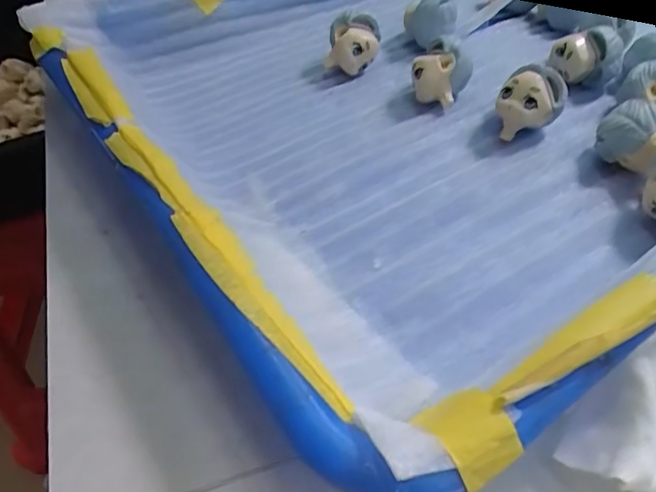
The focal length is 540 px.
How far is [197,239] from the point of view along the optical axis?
0.148m

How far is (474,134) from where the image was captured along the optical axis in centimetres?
21.6

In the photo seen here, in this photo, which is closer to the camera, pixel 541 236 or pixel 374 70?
pixel 541 236

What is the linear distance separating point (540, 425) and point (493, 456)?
14 millimetres

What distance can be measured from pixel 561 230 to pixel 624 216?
2.6 cm

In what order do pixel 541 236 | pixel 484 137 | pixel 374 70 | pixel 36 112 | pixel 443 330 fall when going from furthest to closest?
pixel 36 112 > pixel 374 70 > pixel 484 137 > pixel 541 236 > pixel 443 330

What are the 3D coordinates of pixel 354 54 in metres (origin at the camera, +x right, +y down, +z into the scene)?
(0.012, -0.084, 0.235)

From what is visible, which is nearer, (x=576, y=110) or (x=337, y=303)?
(x=337, y=303)

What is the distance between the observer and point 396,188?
0.198 m

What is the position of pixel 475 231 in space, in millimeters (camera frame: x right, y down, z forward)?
(51, -5, 186)

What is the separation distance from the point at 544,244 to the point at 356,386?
0.273 feet

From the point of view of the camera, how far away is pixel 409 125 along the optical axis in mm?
219

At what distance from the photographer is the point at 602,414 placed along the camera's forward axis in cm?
13.0

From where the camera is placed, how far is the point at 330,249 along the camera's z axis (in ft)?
0.587

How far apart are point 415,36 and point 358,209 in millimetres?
115

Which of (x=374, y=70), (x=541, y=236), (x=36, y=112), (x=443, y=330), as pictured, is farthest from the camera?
(x=36, y=112)

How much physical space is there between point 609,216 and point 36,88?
539 mm

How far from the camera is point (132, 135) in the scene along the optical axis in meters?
0.175

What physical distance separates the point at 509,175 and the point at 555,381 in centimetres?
10.3

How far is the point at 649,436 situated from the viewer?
0.121m

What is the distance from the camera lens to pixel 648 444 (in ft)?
0.394

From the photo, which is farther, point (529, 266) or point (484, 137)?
point (484, 137)

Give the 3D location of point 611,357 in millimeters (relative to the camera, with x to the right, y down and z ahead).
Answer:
(64, 25, 122)
